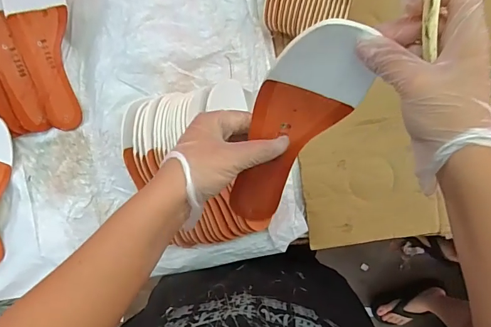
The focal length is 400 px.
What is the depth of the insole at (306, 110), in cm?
38.1
